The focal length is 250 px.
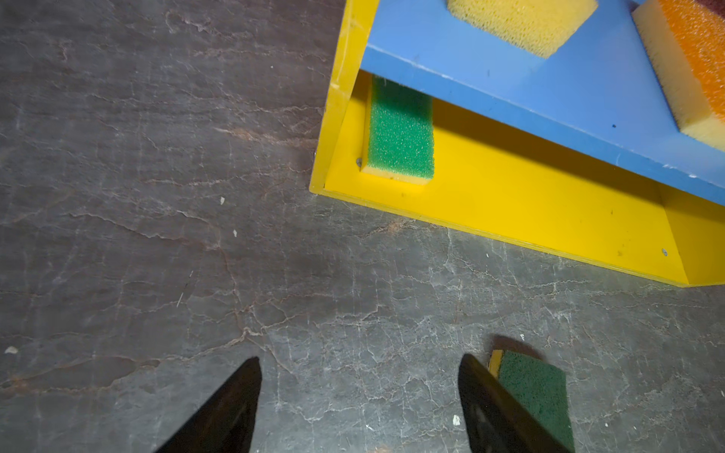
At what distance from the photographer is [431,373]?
218 millimetres

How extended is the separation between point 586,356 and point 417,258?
20.8 centimetres

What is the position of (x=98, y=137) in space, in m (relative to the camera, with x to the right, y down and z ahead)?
(-0.208, -0.065, 0.203)

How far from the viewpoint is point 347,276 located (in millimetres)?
224

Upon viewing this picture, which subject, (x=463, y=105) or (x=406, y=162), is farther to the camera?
(x=406, y=162)

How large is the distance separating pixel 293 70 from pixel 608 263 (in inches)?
16.59

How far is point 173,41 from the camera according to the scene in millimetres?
247

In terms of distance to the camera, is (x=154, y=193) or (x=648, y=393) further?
(x=648, y=393)

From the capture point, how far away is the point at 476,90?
0.12 meters

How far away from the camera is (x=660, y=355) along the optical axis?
11.71 inches

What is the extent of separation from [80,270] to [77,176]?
0.224 ft

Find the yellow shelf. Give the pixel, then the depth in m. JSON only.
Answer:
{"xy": [510, 196], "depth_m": 0.291}

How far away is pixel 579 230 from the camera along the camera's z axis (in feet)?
1.00

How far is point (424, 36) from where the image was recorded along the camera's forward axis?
0.12m

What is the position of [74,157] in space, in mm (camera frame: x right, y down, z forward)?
(-218, -48, 194)

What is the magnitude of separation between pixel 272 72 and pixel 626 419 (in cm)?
49.4

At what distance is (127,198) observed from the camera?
19.5 cm

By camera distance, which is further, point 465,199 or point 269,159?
point 465,199
